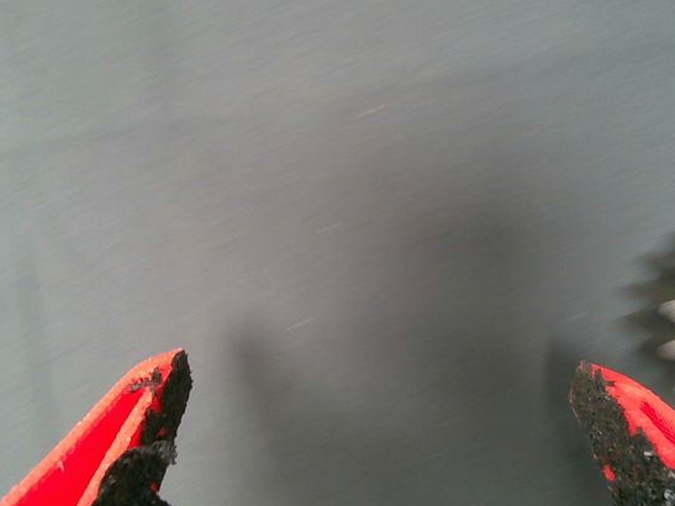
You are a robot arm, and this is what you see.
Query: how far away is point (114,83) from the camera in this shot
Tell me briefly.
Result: The camera is 150 millimetres from point (114,83).
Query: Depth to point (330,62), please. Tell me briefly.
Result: Roughly 140 millimetres.
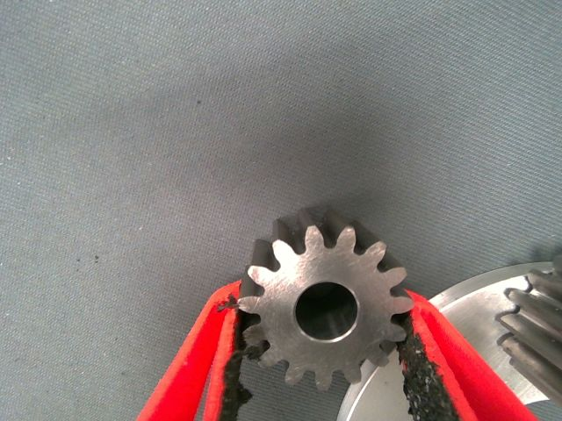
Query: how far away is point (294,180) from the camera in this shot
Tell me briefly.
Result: The camera is 104 millimetres from point (294,180).
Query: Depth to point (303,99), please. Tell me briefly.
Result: Roughly 99 millimetres.
